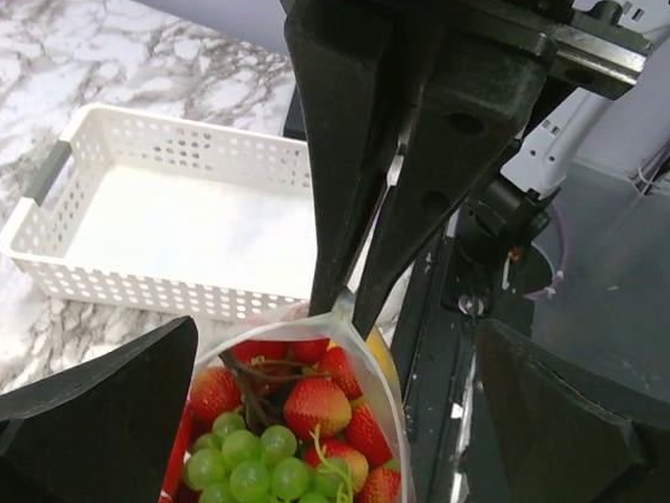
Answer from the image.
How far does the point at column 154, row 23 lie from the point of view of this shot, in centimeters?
78.6 centimeters
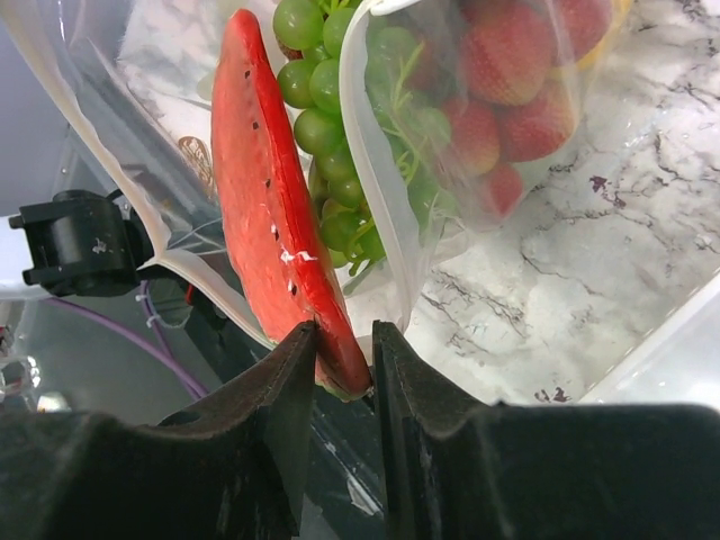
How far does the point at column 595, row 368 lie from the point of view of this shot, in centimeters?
27.2 centimeters
